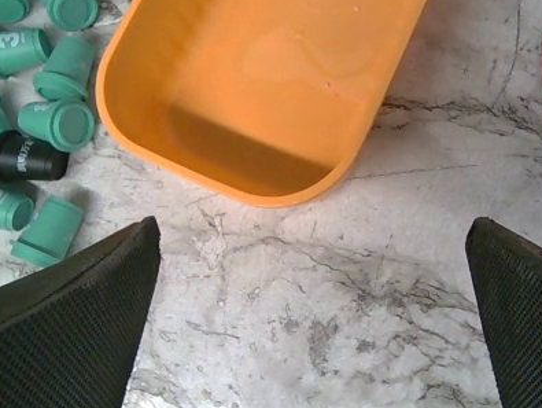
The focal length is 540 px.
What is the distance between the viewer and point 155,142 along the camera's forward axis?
347 mm

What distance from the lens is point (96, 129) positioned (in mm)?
392

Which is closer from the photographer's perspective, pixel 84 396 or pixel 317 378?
pixel 84 396

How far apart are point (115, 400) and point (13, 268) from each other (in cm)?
30.0

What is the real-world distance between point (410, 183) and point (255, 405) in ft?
0.536

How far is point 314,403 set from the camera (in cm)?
32.2

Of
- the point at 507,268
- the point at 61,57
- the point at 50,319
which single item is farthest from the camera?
the point at 61,57

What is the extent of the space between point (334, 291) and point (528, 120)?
160mm

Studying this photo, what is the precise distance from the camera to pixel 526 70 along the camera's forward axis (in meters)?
0.322

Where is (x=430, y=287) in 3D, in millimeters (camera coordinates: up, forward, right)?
(-50, 315, 94)

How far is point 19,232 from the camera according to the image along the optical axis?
1.284 feet

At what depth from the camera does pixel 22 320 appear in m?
0.086

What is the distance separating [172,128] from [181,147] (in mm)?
16

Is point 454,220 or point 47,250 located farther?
point 47,250

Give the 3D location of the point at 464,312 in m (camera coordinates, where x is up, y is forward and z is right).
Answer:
(-0.063, 0.308, 0.113)

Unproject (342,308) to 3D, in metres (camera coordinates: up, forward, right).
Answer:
(-0.063, 0.326, 0.043)

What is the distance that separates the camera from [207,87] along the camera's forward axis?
0.372m

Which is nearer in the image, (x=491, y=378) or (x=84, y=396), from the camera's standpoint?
(x=84, y=396)

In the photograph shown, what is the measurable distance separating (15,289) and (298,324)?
0.809 feet

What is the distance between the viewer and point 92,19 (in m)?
0.403

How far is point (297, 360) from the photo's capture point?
0.328m

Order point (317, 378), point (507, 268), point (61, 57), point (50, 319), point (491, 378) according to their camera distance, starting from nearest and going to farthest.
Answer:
1. point (50, 319)
2. point (507, 268)
3. point (491, 378)
4. point (317, 378)
5. point (61, 57)

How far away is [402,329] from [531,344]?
0.219m
